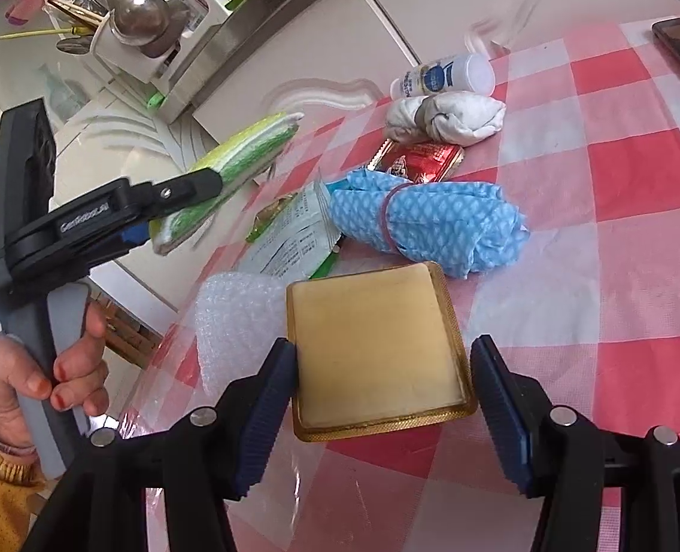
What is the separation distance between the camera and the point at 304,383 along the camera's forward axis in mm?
115

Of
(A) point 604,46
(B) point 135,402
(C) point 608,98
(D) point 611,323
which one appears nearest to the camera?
(D) point 611,323

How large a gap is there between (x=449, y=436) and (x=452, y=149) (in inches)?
6.82

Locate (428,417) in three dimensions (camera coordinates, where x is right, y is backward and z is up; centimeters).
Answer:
(2.6, -10.4, -4.4)

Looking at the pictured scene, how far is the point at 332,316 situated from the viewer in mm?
125

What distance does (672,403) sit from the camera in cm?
7.3

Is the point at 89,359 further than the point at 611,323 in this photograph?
Yes

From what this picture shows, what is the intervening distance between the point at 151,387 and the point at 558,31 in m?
0.552

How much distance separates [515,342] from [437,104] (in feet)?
0.512

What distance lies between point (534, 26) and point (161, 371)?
51.4 centimetres

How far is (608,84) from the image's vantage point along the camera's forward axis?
6.46 inches

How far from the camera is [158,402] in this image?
0.319 metres

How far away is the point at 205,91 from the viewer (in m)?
0.505

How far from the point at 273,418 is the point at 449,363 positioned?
57 millimetres

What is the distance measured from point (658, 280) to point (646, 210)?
1.42 inches

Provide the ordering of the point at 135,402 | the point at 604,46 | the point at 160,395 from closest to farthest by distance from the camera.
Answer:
the point at 604,46 < the point at 160,395 < the point at 135,402

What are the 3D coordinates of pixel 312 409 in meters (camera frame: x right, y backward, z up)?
(-0.010, -0.111, -0.042)

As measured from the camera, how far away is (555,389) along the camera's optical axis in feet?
0.349

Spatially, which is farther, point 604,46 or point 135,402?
point 135,402

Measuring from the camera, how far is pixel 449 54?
0.321 meters

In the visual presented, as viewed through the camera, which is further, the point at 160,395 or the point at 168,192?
the point at 160,395

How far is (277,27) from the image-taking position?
367mm

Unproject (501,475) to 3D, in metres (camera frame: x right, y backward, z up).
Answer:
(0.052, -0.102, -0.069)
